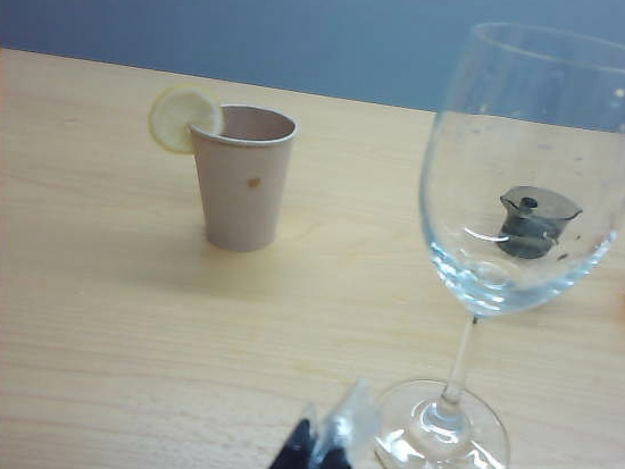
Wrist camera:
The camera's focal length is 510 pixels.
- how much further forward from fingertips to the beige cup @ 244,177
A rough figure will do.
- 26 centimetres
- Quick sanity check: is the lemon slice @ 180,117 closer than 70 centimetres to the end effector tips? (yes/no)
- Yes
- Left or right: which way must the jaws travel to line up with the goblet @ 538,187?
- Right
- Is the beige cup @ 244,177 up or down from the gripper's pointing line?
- Down
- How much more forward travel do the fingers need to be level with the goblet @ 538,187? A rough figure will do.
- 9 centimetres
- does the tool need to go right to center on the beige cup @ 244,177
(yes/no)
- No
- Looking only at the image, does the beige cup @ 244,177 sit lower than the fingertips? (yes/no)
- No
